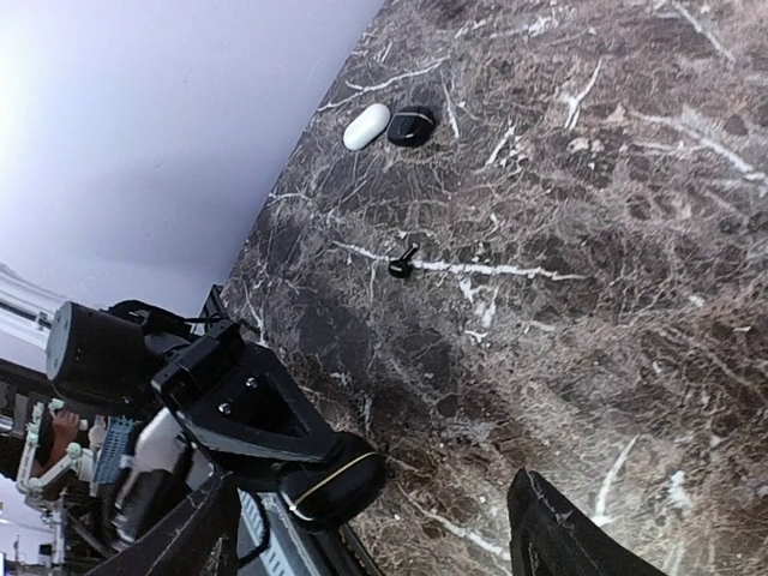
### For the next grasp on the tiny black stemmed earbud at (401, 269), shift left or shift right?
right

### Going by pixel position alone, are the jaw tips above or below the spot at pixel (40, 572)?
above

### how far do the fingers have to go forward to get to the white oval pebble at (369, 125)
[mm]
413

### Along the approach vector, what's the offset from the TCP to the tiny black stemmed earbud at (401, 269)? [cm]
24.4

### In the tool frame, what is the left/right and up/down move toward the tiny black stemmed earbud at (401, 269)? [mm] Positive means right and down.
[22, 41]

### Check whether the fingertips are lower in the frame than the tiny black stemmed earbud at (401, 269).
yes

